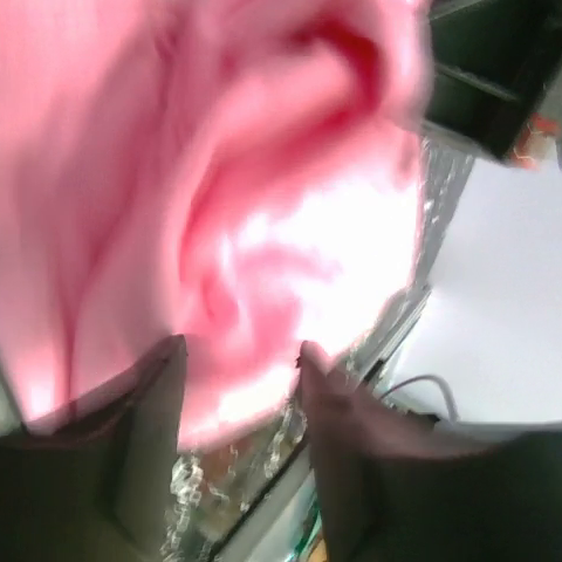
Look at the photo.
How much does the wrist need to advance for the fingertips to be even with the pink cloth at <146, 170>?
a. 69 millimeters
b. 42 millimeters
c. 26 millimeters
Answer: c
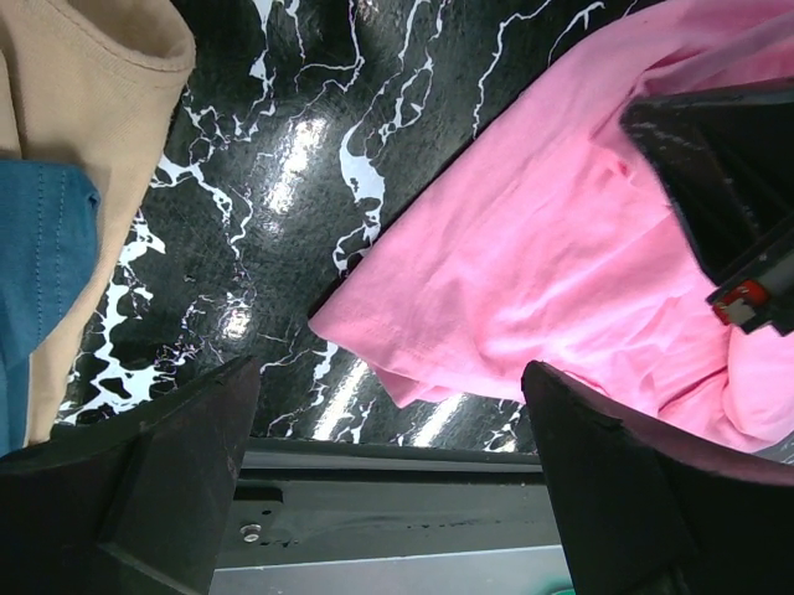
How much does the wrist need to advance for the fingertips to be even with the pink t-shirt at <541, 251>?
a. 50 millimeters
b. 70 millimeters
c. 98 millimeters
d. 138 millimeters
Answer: c
